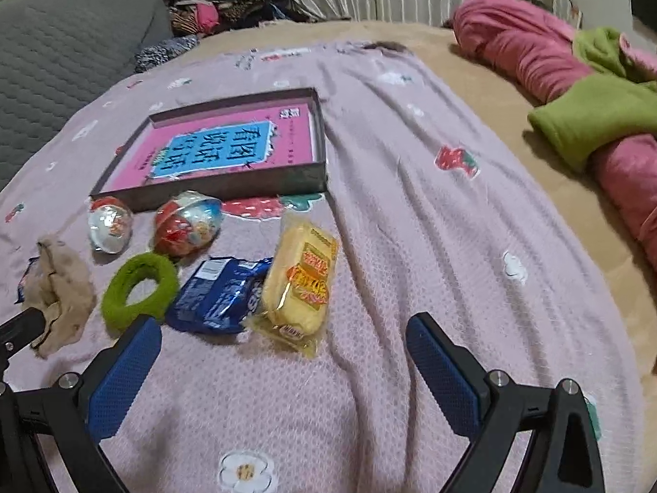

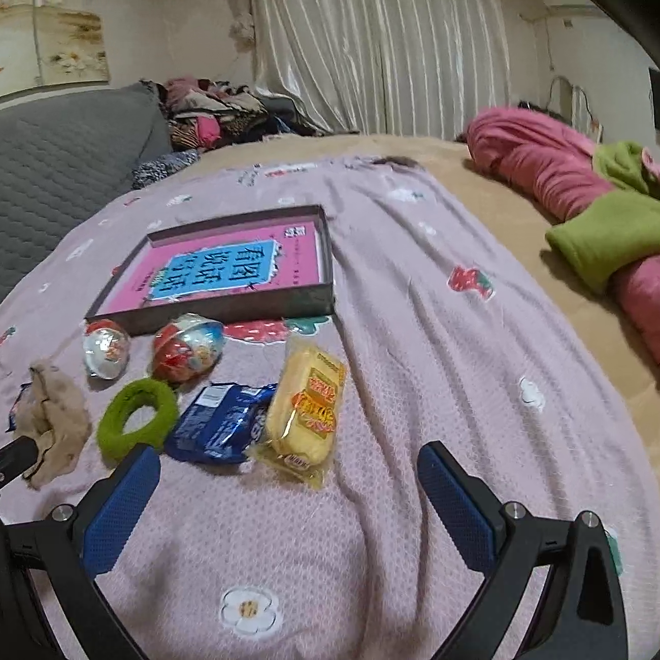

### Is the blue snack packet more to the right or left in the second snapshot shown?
left

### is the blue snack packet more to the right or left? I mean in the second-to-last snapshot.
left

